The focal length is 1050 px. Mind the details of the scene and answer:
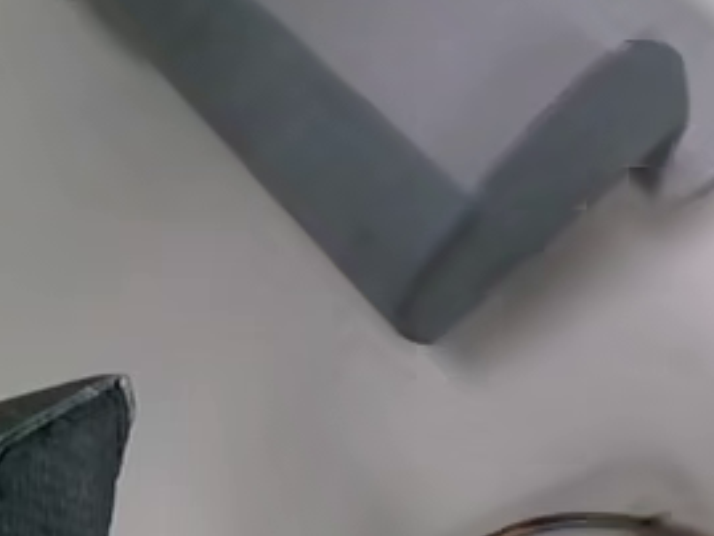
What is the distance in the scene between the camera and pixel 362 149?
16.7 centimetres

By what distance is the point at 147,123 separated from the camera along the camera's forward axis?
0.729 ft

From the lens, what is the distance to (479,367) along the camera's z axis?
0.193 metres

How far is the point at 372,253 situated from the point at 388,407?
3.2 cm

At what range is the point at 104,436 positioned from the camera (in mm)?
96

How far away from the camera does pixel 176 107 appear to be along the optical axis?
225mm

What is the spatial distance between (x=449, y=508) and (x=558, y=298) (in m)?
0.050

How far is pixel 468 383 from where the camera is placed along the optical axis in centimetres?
19.0

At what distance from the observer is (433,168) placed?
0.161 m

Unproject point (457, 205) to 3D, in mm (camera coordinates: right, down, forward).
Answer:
(15, -9, 158)

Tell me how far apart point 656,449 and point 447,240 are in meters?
0.059

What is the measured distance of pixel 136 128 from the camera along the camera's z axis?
0.222 metres

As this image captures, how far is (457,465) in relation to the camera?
181 mm

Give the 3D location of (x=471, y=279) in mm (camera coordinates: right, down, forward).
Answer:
(19, 2, 174)

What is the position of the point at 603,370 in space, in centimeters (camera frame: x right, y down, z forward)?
(4.6, 1.9, 19.4)

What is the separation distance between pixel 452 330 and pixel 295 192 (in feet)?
0.138
